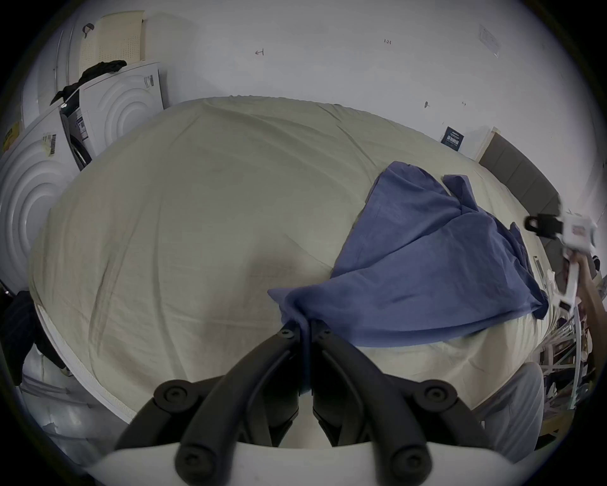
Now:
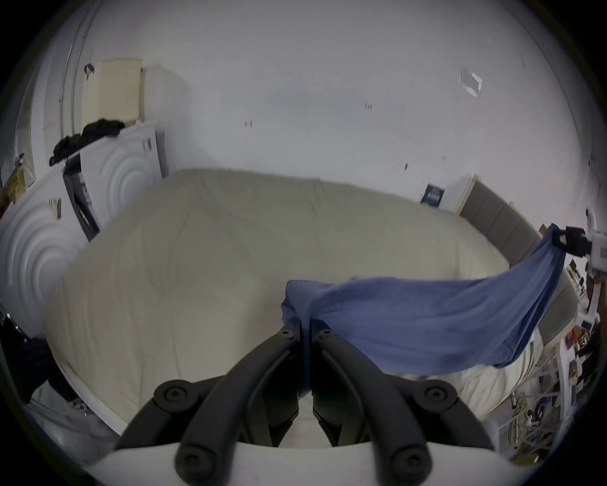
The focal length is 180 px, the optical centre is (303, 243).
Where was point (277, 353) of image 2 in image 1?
on the gripper
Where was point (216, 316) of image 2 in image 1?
[223, 186]
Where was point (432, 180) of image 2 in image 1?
[452, 124]
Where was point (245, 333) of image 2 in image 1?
[266, 201]
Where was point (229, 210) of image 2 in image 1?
[242, 114]
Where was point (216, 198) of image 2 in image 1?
[226, 109]
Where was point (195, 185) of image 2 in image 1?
[202, 106]
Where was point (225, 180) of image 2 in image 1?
[234, 101]
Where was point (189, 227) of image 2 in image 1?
[196, 126]
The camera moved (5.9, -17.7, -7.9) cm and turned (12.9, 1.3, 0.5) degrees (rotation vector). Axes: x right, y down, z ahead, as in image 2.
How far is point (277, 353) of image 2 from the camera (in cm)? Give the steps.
Same point in image 1: it moves with the camera, so can't triangulate
Estimated depth ≈ 7.1 cm
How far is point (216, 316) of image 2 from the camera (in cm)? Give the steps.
Same point in image 1: (223, 186)
Lens distortion: too large to triangulate
Estimated depth ≈ 32.0 cm
